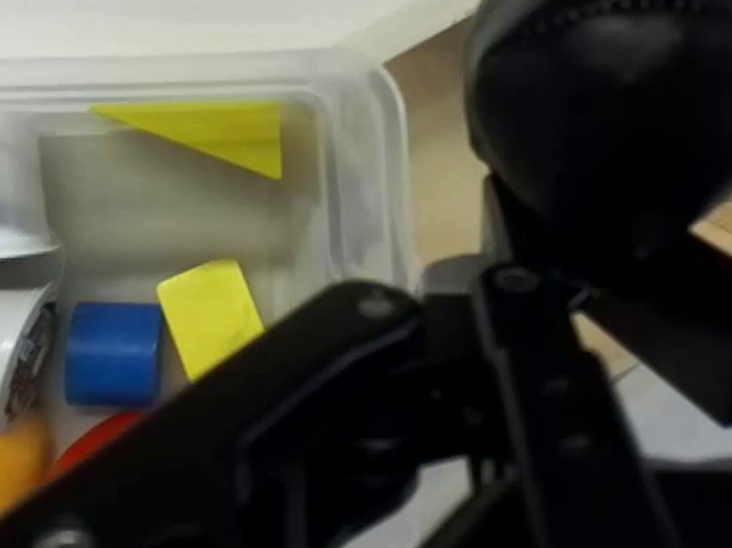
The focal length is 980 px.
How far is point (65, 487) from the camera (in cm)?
9.0
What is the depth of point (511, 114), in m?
0.141
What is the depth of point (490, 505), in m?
0.091
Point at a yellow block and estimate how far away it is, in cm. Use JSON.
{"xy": [205, 296], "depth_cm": 34.1}
